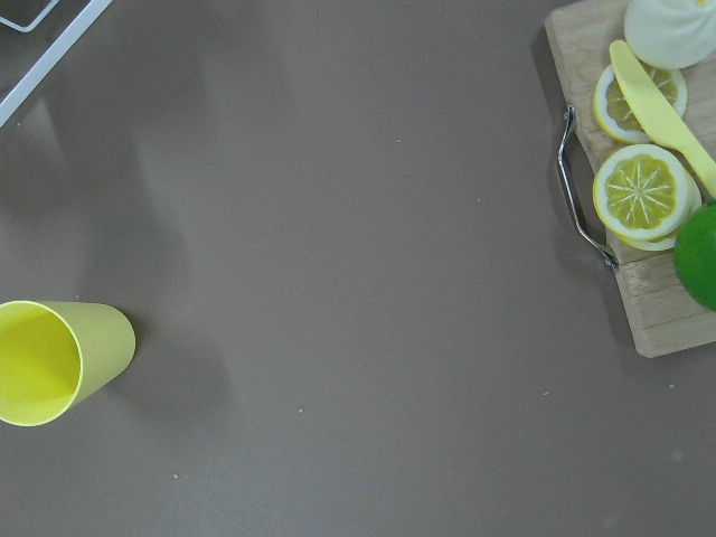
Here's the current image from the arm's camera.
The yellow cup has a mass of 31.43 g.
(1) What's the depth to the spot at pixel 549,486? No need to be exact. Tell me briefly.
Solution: Maybe 37cm.
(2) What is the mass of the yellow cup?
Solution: 31.43 g
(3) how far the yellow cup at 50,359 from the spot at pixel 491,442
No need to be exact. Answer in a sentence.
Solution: It's about 32cm.
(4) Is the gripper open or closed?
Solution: The gripper isn't visible in the photo, so it can't be told.
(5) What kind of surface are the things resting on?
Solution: A plain grey-brown tabletop
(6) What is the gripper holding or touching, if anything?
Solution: Nothing visible; no gripper in view
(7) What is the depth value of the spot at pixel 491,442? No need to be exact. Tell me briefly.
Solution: Approximately 37cm.
